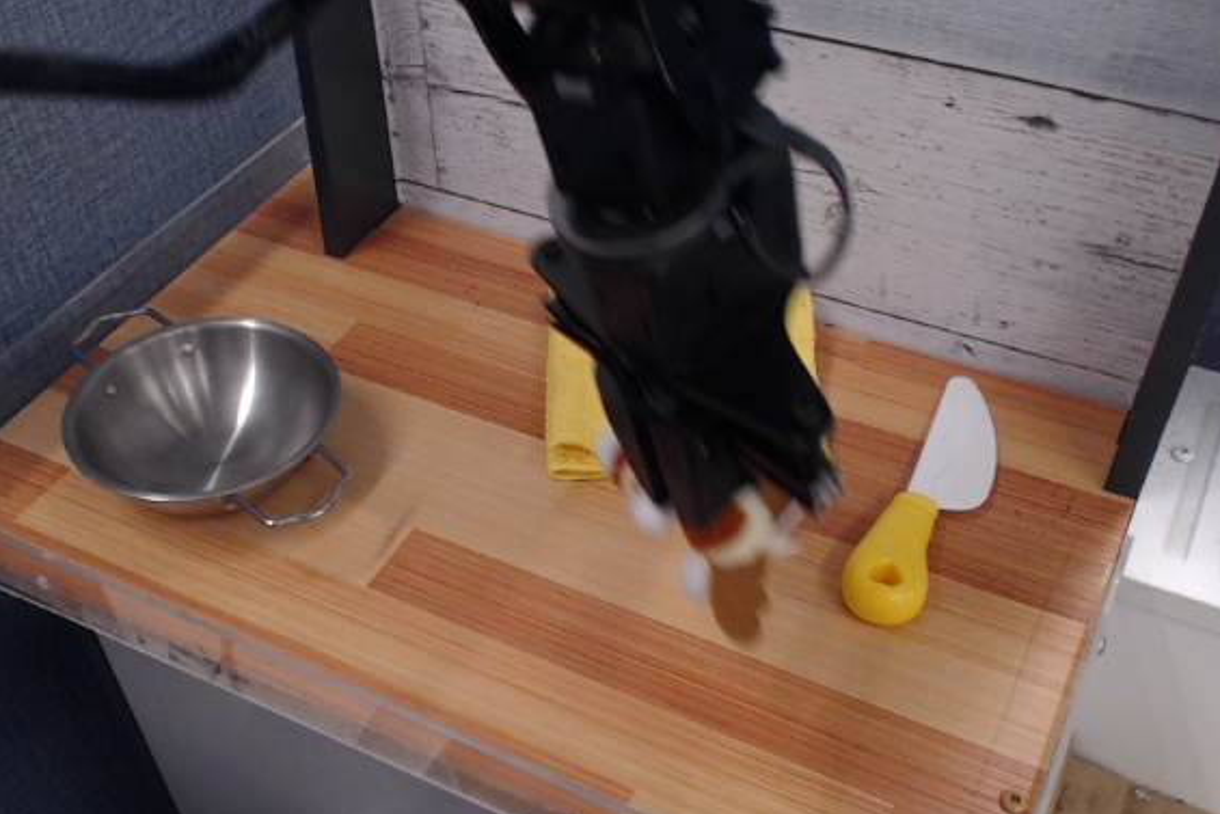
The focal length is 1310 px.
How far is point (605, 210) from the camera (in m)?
0.28
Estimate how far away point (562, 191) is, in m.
0.28
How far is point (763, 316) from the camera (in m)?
0.31
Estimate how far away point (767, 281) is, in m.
0.31
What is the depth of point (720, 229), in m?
0.29
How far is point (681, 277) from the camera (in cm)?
28.9
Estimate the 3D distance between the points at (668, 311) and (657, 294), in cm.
0.6
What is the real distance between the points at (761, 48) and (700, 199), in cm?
3.3
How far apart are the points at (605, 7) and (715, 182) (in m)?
0.06
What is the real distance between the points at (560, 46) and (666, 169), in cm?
3.2
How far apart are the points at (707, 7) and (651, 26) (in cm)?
1.9
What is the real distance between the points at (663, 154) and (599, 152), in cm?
1.3
